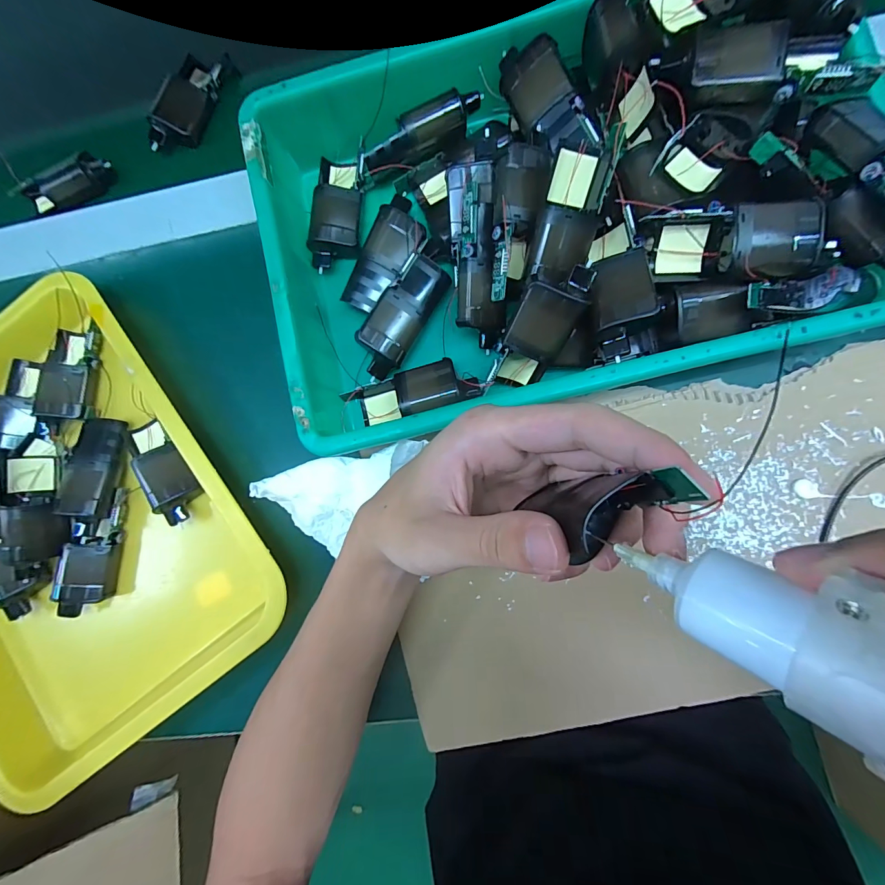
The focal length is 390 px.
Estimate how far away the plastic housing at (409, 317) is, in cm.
28.3
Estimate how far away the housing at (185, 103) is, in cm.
34.2
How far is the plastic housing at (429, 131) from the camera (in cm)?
28.2
